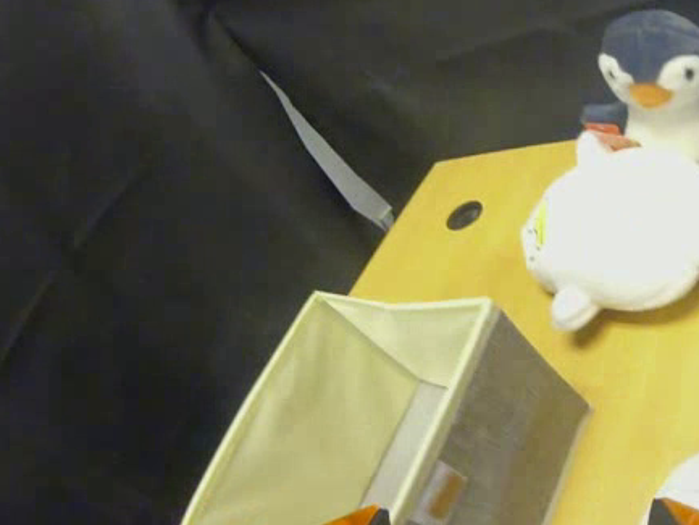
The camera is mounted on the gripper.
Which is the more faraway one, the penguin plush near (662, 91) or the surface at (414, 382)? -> the surface at (414, 382)
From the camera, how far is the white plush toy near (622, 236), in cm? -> 35.4 cm
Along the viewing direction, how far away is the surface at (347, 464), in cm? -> 45.0 cm
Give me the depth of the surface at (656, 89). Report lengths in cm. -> 34.7 cm
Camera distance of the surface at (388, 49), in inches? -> 31.3 in
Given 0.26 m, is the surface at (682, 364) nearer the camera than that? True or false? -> false
